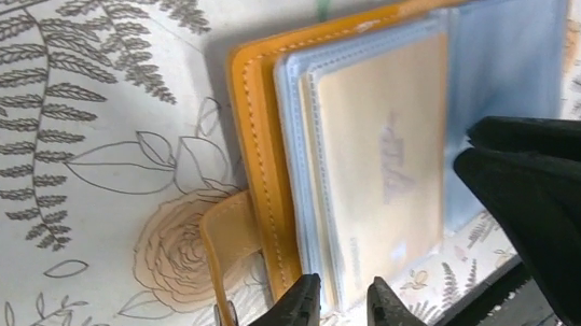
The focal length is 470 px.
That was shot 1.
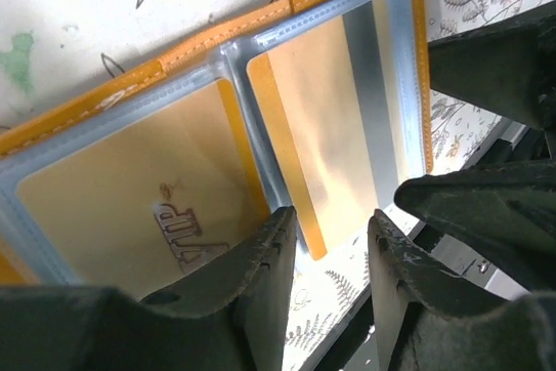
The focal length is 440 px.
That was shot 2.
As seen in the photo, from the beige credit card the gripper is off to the right.
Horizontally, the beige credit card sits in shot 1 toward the right.
